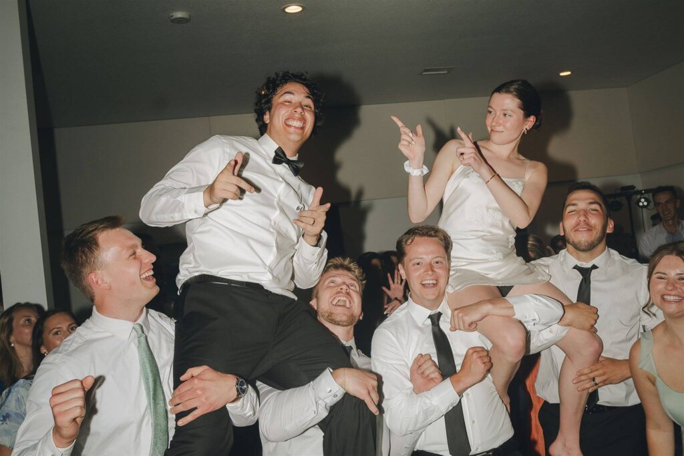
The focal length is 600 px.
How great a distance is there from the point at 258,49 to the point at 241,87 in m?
1.04

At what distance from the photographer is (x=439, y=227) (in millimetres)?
3021

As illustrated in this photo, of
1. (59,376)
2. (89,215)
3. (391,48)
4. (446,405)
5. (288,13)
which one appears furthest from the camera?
(89,215)

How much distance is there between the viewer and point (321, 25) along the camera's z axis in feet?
16.3

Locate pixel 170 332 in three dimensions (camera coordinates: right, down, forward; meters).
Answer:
(-0.74, 0.45, 2.57)

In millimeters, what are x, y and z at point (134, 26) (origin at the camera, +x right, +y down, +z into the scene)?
(-1617, -1573, 4672)

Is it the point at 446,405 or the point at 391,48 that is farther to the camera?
the point at 391,48

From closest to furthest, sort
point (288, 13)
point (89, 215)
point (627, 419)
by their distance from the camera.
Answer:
point (627, 419) → point (288, 13) → point (89, 215)

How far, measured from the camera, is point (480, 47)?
5879 mm

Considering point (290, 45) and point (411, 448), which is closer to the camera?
point (411, 448)

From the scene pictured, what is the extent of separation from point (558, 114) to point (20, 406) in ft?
23.5

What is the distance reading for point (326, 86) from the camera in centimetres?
660

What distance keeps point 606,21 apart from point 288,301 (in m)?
4.56

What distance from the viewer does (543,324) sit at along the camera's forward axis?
2732 mm

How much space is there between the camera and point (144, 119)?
7121 mm

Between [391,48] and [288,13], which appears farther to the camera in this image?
[391,48]

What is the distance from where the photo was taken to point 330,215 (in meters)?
6.95

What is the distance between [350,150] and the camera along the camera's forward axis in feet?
24.7

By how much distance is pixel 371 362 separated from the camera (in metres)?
3.20

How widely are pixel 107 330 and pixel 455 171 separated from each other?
1.76 metres

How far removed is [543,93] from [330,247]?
12.3 feet

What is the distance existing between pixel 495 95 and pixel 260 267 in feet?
4.77

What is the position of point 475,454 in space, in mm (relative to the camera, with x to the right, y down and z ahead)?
(613, 1040, 2744)
